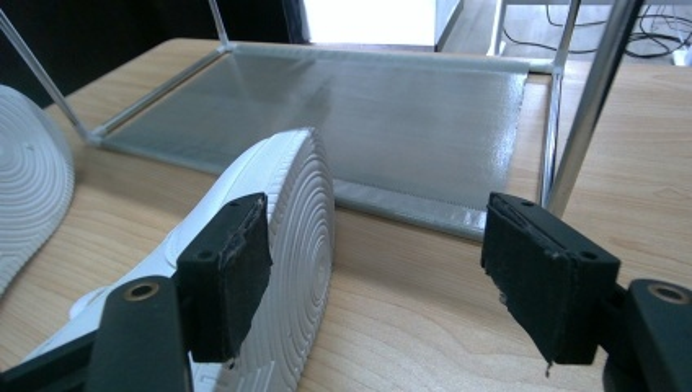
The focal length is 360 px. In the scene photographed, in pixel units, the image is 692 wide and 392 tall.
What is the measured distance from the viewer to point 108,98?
49.9 centimetres

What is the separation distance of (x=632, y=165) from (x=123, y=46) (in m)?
1.61

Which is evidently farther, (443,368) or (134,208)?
(134,208)

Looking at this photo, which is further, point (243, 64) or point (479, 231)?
point (243, 64)

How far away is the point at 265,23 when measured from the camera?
1.59 metres

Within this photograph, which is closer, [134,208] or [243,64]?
[134,208]

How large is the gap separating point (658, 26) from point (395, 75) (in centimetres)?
204.0

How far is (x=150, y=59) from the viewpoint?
1.915ft

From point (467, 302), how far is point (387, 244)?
0.07 meters

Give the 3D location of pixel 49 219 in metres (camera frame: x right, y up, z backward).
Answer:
(-0.261, -0.020, -0.312)

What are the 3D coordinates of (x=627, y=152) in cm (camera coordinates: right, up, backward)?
(23.5, 3.7, -29.1)

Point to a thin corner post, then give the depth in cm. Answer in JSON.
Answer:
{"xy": [585, 105], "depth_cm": 15.8}

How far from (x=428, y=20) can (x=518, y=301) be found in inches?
75.58

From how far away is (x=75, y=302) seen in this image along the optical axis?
254 millimetres

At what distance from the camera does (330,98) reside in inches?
16.06

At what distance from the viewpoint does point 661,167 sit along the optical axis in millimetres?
276

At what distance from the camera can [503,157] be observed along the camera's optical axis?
0.30m

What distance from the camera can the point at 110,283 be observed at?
0.863 feet
